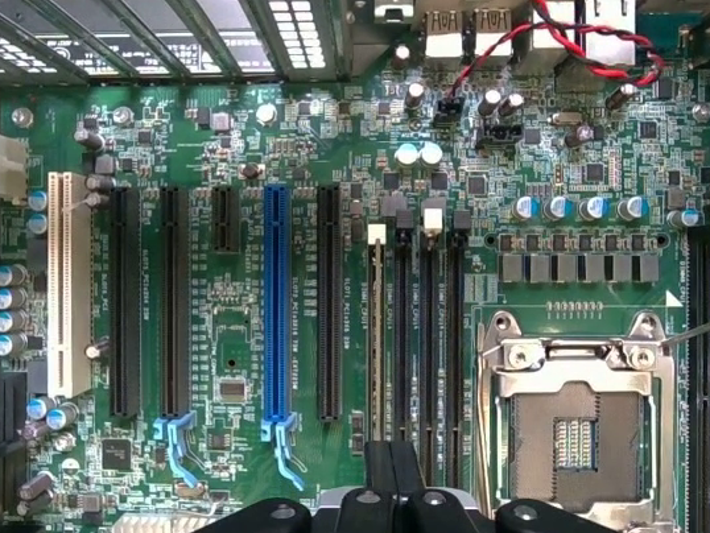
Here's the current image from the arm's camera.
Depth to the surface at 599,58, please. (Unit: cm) 17.4 cm
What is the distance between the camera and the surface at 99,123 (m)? 0.209 m
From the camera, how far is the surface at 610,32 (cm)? 13.7 cm
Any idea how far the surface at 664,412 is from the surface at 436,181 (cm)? 12.6 cm
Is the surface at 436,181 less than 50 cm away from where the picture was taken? Yes
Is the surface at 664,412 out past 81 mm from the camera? Yes
